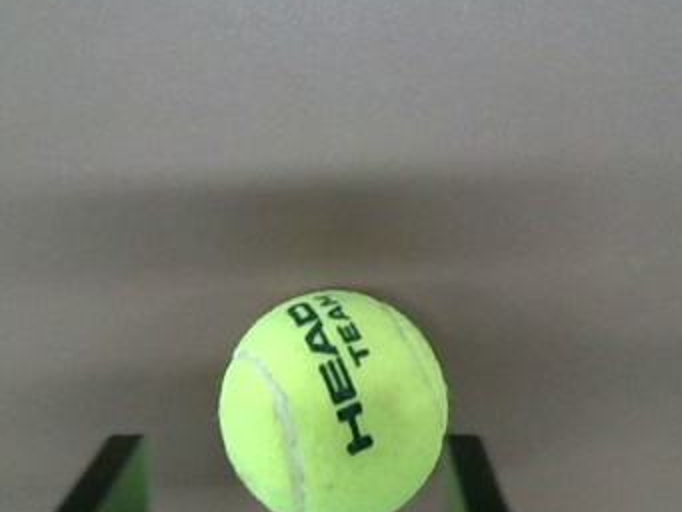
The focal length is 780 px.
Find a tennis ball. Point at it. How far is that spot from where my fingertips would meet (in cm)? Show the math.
Where the fingertips would meet: pixel (293, 469), depth ≈ 16.4 cm
Tennis ball: pixel (333, 389), depth ≈ 19.8 cm
Forward = object depth − fingertip depth = 19.8 − 16.4 = 3.4 cm
Right of the fingertips ≈ 0.8 cm
Down from the fingertips ≈ -0.8 cm
Distance = √(forward² + right² + down²) = √(3.4² + 0.8² + (-0.8)²) = 3.6 cm
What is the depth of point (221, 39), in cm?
24.0
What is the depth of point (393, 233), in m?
0.249
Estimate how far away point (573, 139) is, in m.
0.245
